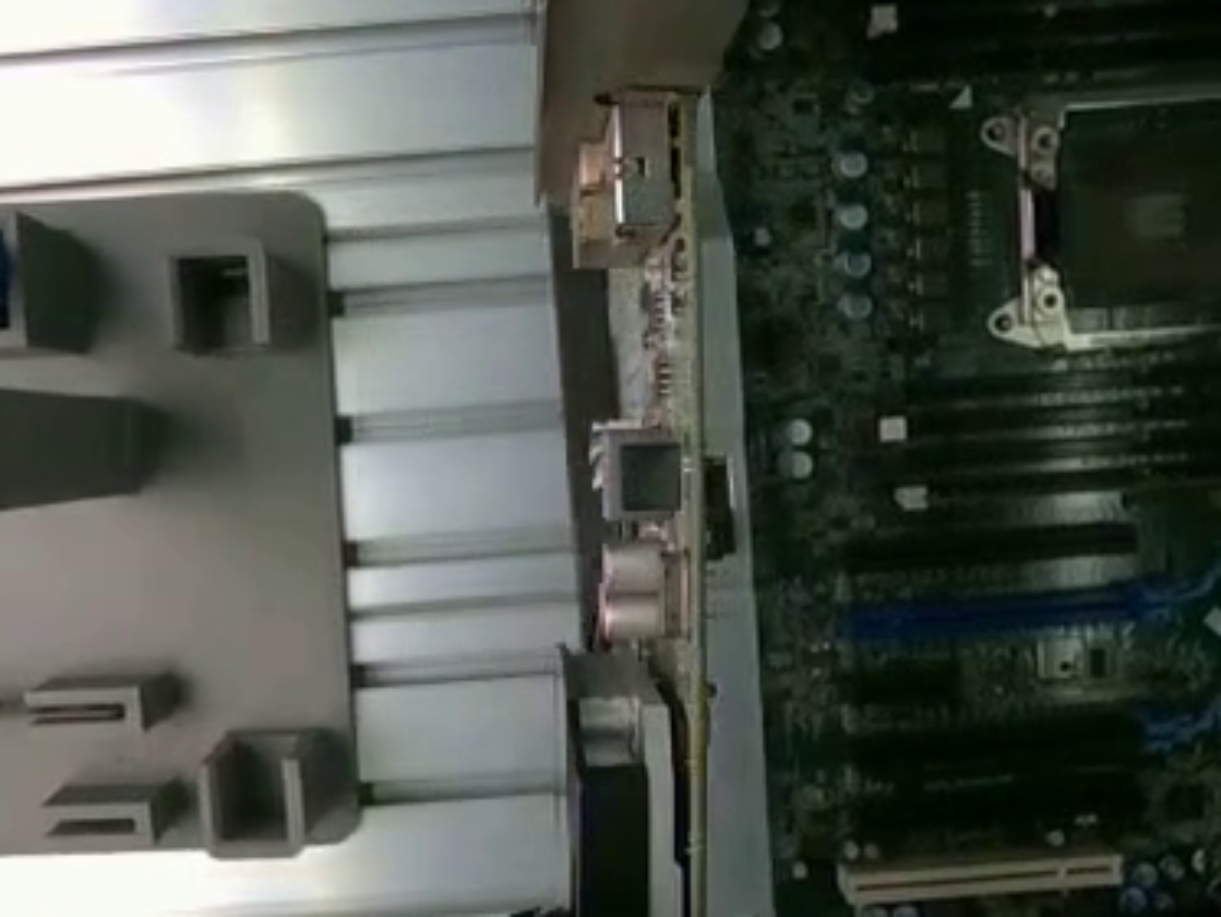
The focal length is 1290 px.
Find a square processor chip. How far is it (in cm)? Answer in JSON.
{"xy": [1160, 194], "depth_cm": 38.3}
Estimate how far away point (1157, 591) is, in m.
0.40
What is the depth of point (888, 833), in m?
0.41
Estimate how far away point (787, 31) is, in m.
0.38
